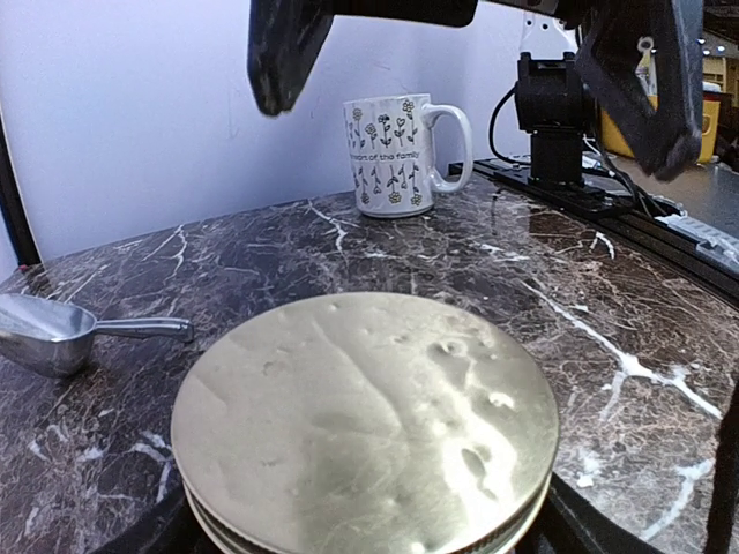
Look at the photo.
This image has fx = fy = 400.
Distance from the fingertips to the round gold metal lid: 3.4 cm.
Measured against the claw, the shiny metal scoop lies left.
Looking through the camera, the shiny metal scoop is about 17.4 cm away.
